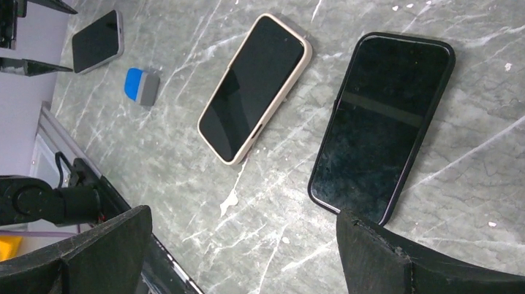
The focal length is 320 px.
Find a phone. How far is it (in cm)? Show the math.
Location: (270, 58)
Edges: (210, 147), (290, 29)
Size in the image = sqrt((290 - 210)^2 + (147 - 29)^2) = 143 px
Actual size: about 15.1 cm
Distance from the camera = focal length * actual size / size in the image = 320 * 15.1 / 143 = 33.8 cm
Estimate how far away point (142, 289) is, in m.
0.466
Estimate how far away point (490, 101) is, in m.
0.219
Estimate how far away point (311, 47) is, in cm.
29.2
